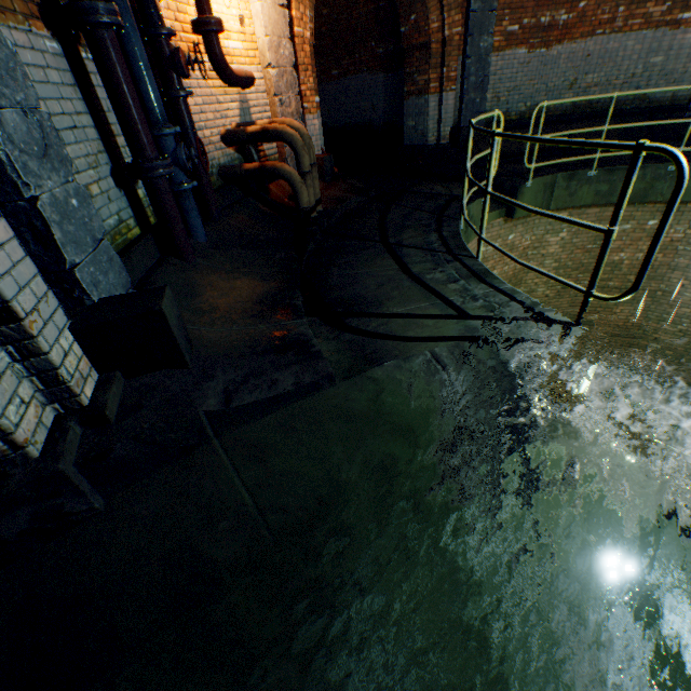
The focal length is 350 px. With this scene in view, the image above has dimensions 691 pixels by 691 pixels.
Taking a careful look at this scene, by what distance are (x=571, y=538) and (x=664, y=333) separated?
973cm

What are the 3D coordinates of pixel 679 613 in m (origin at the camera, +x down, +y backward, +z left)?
(1.08, -1.39, -1.34)

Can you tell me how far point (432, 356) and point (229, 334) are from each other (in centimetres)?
158

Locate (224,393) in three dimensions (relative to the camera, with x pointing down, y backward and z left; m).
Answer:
(0.30, -2.14, 0.75)

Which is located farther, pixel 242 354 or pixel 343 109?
pixel 343 109

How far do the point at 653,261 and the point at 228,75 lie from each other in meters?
9.36

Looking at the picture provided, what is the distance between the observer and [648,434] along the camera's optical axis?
9.96m

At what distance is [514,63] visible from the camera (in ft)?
28.1

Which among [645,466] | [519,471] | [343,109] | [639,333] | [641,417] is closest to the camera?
[519,471]

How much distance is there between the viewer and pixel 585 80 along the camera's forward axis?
28.7 ft

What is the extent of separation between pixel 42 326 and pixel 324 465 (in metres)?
1.58

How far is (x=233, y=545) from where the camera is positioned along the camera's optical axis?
1644mm

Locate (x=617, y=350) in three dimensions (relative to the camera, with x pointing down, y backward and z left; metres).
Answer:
(0.13, -9.33, -7.33)

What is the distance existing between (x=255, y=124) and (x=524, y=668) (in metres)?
6.29

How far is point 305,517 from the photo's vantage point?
1731 millimetres

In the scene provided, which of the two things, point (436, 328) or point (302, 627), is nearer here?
point (302, 627)

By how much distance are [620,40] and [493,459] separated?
11.5 metres

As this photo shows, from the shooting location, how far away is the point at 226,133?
5039 mm

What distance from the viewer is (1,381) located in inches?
60.1

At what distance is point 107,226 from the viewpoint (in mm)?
2885

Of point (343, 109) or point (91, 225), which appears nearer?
point (91, 225)

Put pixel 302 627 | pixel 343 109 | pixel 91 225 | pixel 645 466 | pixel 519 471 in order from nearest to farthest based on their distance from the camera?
pixel 302 627 → pixel 519 471 → pixel 645 466 → pixel 91 225 → pixel 343 109

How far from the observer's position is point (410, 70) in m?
8.59
